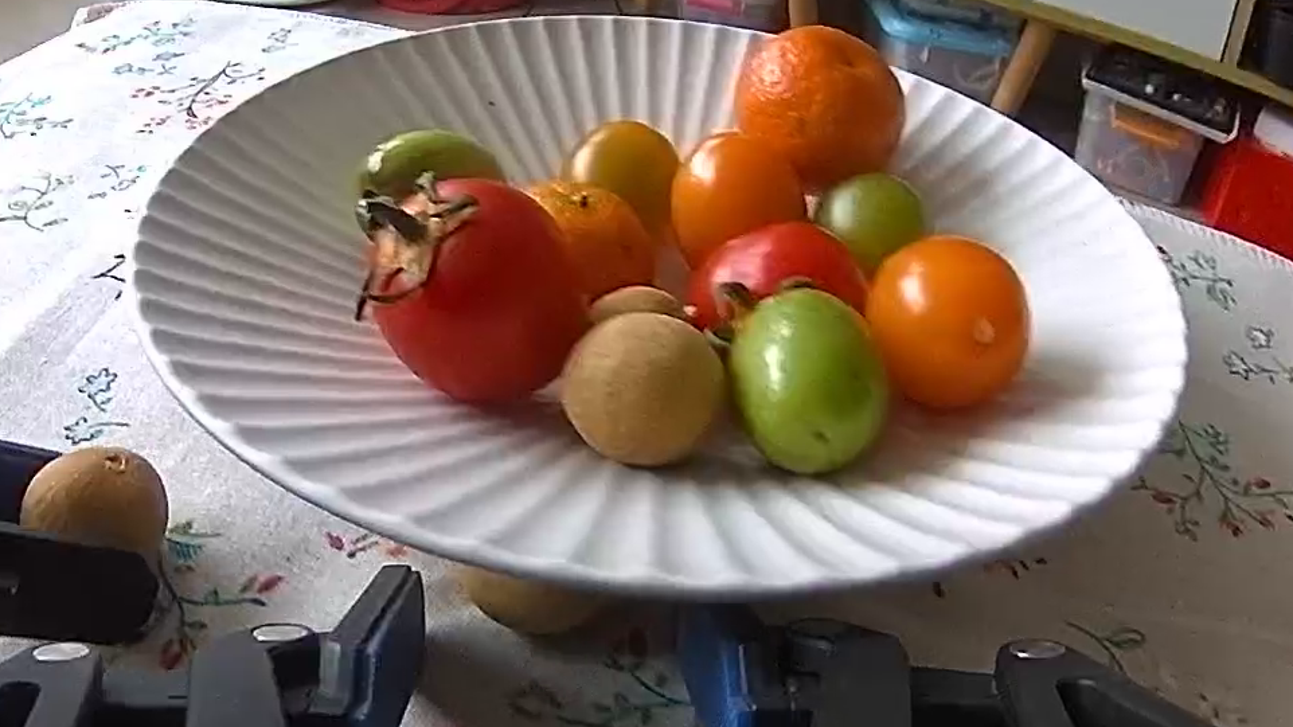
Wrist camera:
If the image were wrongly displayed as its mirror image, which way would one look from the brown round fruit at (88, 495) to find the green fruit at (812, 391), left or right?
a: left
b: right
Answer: a
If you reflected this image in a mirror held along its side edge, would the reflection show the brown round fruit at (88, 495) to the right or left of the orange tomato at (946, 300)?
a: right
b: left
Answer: a
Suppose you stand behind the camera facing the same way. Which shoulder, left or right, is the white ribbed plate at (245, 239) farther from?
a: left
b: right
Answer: b
